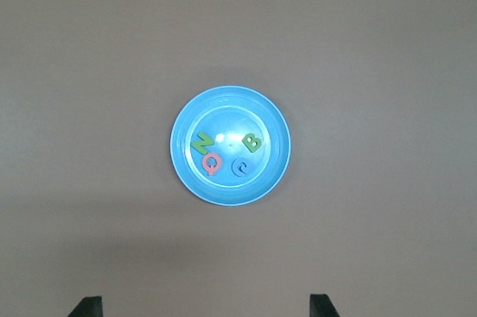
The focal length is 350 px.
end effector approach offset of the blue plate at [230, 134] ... 44.0 centimetres
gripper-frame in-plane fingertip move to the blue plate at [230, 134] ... right 1.7 centimetres / up 7.7 centimetres
